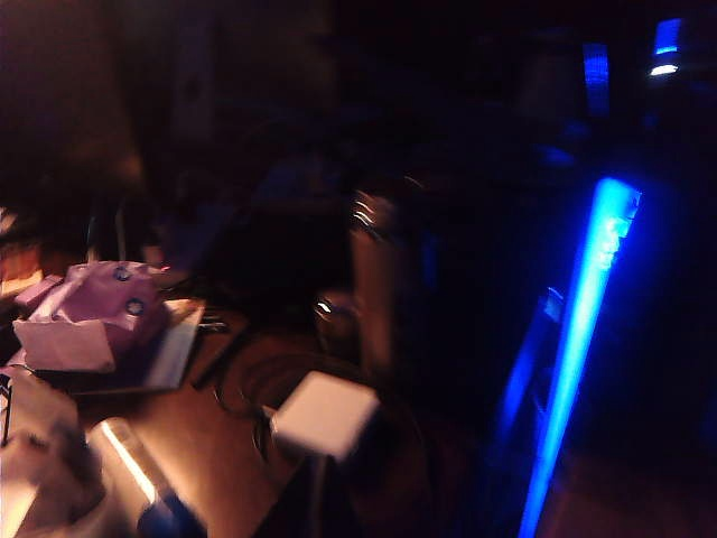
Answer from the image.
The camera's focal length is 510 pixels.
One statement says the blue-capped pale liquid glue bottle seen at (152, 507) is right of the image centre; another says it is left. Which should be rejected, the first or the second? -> The first.
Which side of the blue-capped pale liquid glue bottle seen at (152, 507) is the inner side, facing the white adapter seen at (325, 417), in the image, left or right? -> Right.
